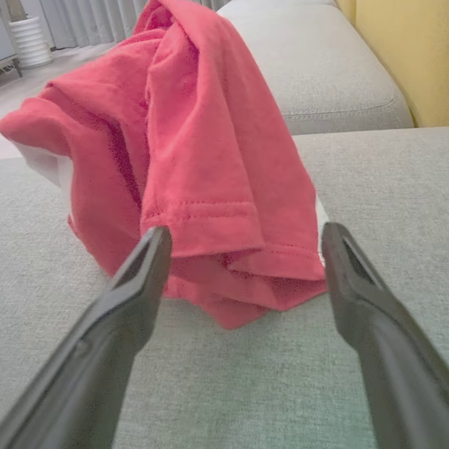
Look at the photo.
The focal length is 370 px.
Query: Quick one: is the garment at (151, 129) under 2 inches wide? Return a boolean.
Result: False
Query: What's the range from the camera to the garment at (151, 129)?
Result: About 0.151 meters.
